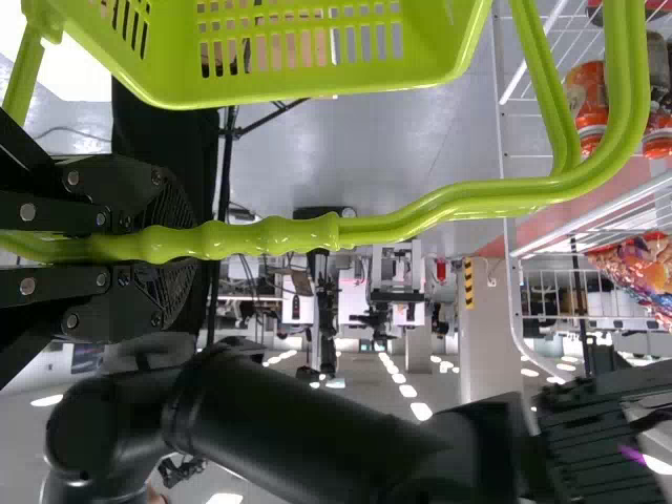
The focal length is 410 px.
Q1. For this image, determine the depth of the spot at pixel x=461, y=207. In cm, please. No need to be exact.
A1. 17

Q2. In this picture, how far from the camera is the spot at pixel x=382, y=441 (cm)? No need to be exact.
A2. 25

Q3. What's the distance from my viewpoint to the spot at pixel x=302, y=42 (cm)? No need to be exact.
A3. 36

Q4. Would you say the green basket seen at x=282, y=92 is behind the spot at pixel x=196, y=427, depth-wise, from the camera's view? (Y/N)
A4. Y

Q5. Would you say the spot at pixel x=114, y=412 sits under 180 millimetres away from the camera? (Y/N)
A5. N

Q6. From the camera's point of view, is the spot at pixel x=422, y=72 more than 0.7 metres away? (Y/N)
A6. N

